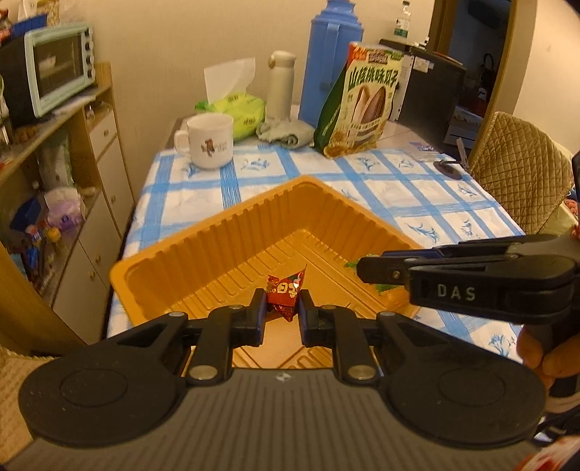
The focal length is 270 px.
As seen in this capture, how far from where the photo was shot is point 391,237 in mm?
293

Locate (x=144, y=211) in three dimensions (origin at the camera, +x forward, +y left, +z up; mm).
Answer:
(373, 210, 28)

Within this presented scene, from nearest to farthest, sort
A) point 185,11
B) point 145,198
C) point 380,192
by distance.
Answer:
point 145,198 < point 380,192 < point 185,11

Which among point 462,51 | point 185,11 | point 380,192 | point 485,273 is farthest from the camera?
point 462,51

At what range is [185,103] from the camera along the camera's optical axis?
1065 millimetres

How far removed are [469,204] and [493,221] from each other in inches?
2.74

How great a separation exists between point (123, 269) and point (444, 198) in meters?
0.564

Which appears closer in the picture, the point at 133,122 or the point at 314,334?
the point at 314,334

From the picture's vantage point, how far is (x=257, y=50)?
3.179 feet

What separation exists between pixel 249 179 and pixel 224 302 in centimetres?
24.3

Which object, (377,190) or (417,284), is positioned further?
(377,190)

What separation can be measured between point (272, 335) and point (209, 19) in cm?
116.1

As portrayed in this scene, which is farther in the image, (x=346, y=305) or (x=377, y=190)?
(x=377, y=190)

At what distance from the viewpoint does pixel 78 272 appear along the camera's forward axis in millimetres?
696

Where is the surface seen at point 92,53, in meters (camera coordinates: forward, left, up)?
(0.731, 0.797, 0.734)

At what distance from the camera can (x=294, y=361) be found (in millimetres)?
236

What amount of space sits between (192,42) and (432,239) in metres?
1.124

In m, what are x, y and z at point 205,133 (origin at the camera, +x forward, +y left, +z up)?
(0.415, 0.128, 0.158)

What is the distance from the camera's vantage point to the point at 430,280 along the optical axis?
0.118m

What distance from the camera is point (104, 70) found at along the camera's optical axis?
2.726 feet

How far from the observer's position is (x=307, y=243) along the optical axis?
13.96 inches

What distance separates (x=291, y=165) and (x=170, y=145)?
0.275 m

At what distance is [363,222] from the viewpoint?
31.2 centimetres
